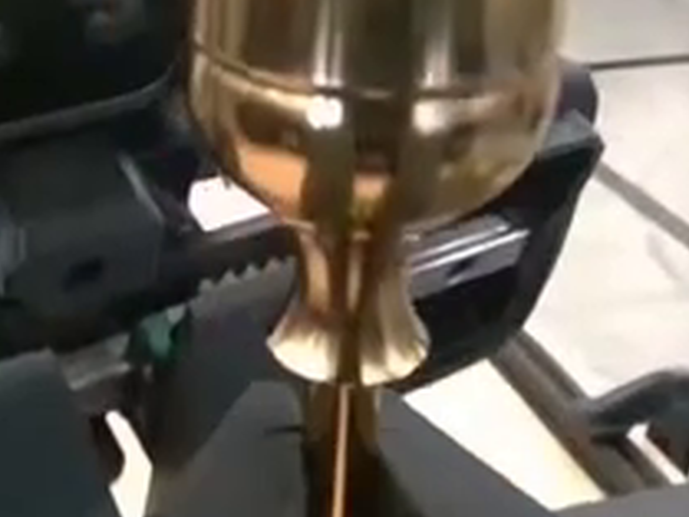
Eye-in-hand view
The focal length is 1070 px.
> What depth would a depth sensor at the camera report for the spot at pixel x=51, y=44, in inches? Just the number.
4.9
> What is the depth value of the spot at pixel x=54, y=446, in inches? Just the number.
4.9
> Distance between the spot at pixel x=344, y=126 and the spot at pixel x=403, y=459 please
In inches, please. Just the number.
1.1
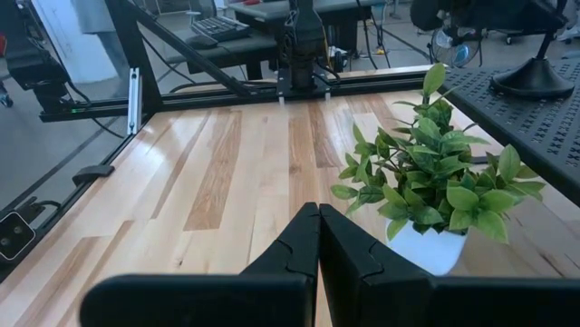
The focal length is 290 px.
> What depth would a depth sensor at the camera report for the spot at pixel x=188, y=122, in inches? Just the number.
24.6
> What is the depth value of the spot at pixel x=227, y=127, in inches? Just the number.
23.0
> Distance between the spot at pixel x=526, y=270 and the spot at pixel x=536, y=192 please
In inches, please. Just the number.
5.1
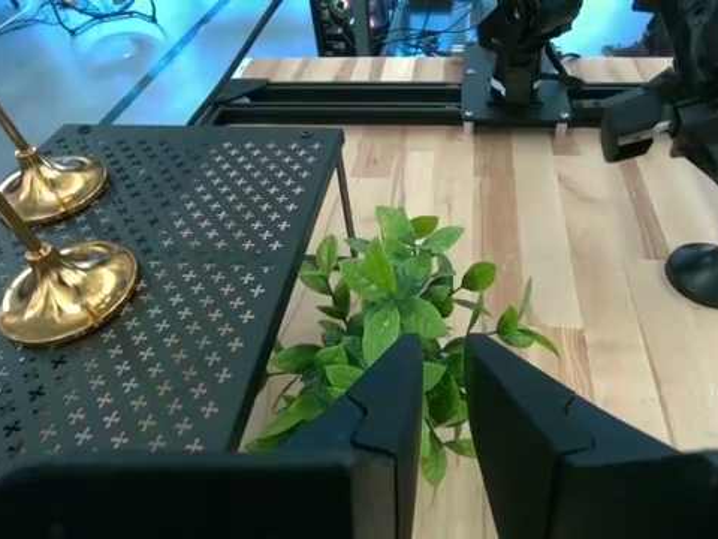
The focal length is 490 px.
> What depth would a depth sensor at the camera report for the spot at pixel x=584, y=66, in inches? Just the number.
26.4
> What is the depth value of the spot at pixel x=287, y=90, in inches? Just the number.
26.9
> Distance between the spot at pixel x=584, y=66 and the spot at pixel x=430, y=421 please
In inches, please. Just the number.
25.4
